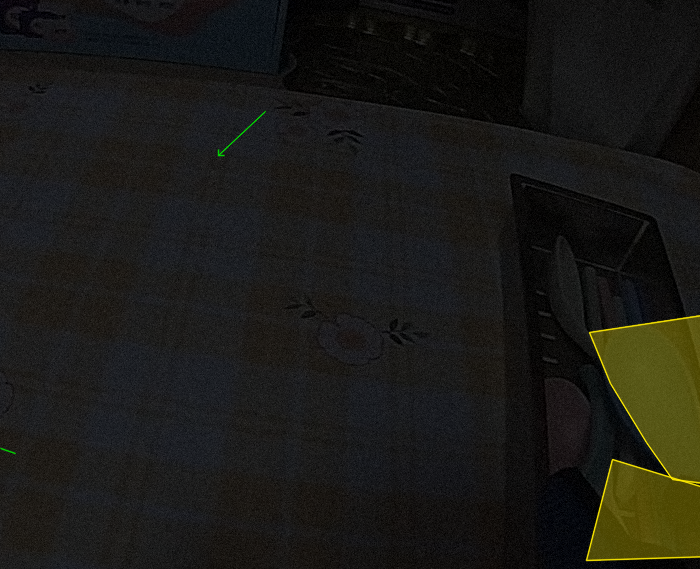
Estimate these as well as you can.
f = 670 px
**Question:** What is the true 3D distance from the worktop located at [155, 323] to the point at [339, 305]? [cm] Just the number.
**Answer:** 8.8

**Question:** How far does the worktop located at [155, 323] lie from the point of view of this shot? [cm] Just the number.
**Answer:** 29.2

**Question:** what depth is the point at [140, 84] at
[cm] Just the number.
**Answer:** 43.2

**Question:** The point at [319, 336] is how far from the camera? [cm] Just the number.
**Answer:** 30.7

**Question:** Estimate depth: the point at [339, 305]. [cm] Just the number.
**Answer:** 32.4

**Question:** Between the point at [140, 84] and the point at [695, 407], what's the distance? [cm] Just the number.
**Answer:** 39.0

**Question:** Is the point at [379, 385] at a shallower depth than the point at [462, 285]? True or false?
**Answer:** true

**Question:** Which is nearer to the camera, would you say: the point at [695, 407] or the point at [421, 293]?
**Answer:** point at [695, 407]

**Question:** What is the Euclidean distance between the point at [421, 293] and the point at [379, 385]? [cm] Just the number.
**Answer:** 6.6

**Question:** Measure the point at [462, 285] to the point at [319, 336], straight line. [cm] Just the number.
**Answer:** 9.0

